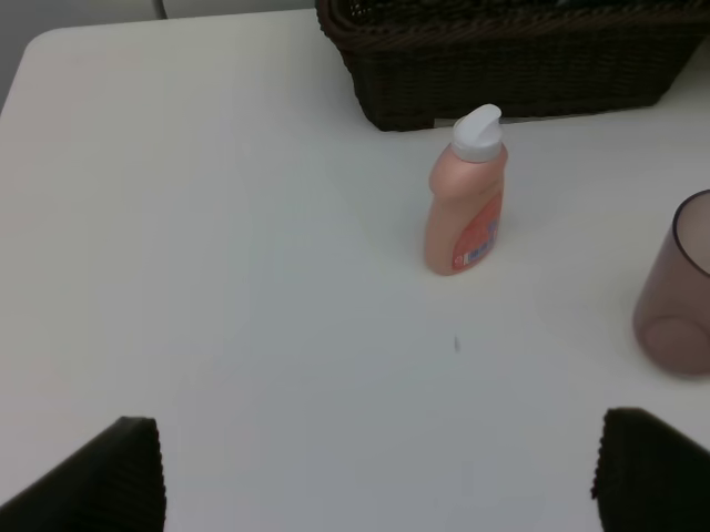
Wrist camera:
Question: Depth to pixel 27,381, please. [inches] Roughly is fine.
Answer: 16 in

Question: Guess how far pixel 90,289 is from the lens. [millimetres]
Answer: 459 mm

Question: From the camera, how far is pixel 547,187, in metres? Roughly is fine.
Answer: 0.51 m

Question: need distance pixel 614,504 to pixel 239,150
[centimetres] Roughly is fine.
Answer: 48 cm

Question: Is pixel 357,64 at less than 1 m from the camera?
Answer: yep

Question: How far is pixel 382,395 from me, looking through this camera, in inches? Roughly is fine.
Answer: 16 in

